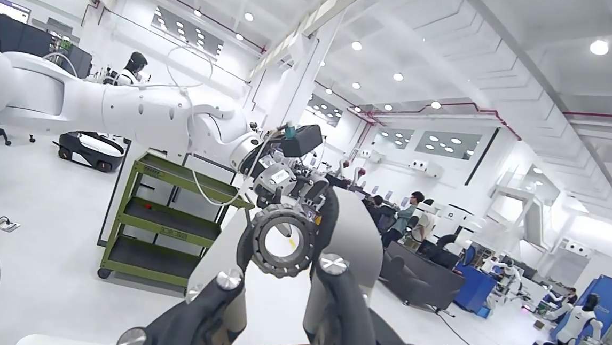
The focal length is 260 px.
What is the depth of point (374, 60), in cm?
487.2
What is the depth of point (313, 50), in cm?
412.4
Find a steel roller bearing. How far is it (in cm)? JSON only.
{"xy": [289, 266], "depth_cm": 11.9}
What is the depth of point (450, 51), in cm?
355.7
